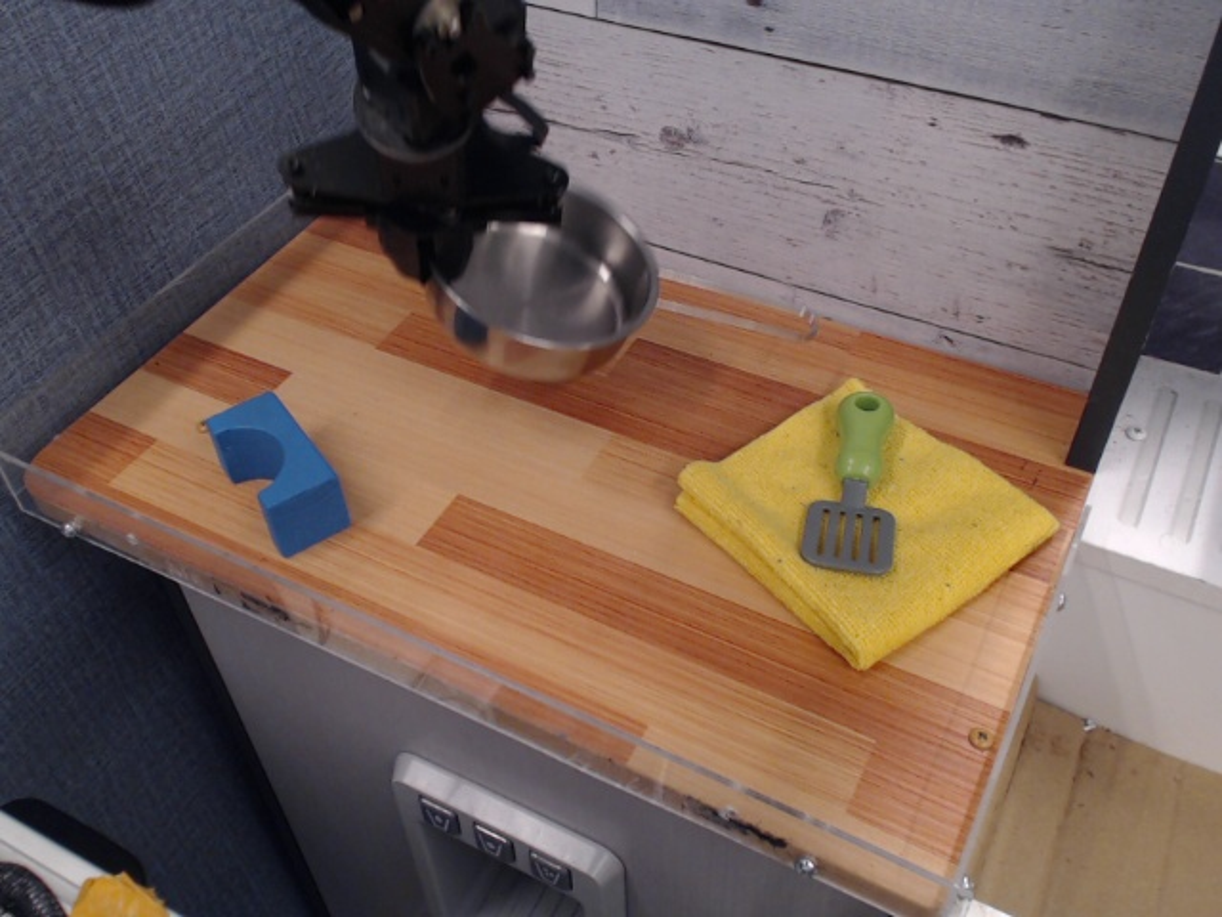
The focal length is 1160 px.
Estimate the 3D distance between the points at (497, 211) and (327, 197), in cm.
6.2
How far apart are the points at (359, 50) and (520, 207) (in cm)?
10.3
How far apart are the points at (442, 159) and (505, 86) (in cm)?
3.1
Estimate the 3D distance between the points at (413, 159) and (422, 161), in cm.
0.3
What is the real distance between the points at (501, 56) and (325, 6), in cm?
7.8
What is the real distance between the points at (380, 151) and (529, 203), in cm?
7.8
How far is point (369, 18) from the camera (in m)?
0.283
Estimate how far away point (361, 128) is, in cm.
36.7
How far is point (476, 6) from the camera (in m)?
0.310
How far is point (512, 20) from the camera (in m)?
0.350
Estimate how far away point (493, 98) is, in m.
0.360
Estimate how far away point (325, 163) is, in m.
0.412
